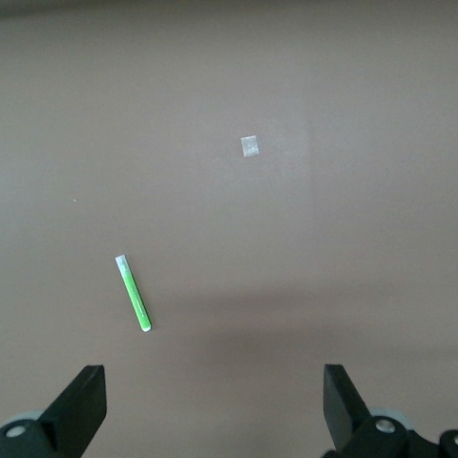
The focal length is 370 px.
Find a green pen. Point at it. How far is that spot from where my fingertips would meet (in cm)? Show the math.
Where the fingertips would meet: at (215, 372), depth ≈ 16.4 cm
Green pen: at (122, 262), depth ≈ 61.0 cm
Forward = object depth - fingertip depth = 61.0 - 16.4 = 44.6 cm
Right of the fingertips ≈ -18.1 cm
Down from the fingertips ≈ -1.3 cm
Distance = sqrt(forward^2 + right^2 + down^2) = sqrt(44.6^2 + (-18.1)^2 + (-1.3)^2) = 48.2 cm
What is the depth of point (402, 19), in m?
0.549
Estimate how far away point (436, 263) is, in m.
0.574
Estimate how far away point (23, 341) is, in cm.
64.1
